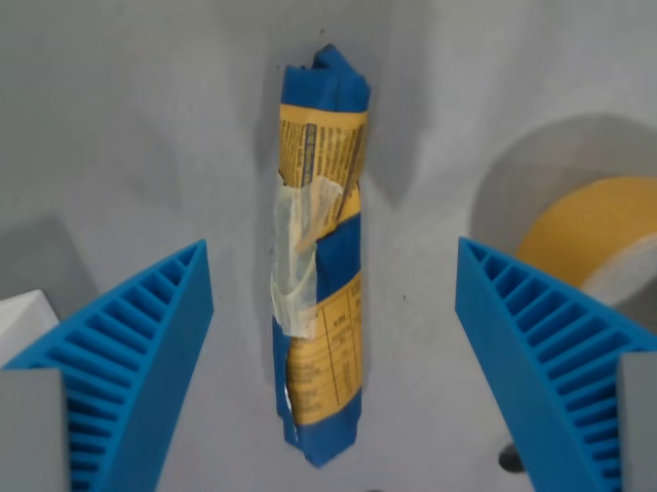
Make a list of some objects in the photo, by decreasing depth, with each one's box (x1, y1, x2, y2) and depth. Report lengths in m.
1. small black object: [498, 444, 526, 474], 0.288 m
2. yellow tape roll: [516, 177, 657, 291], 0.212 m
3. blue and yellow wrapper: [273, 45, 370, 466], 0.193 m

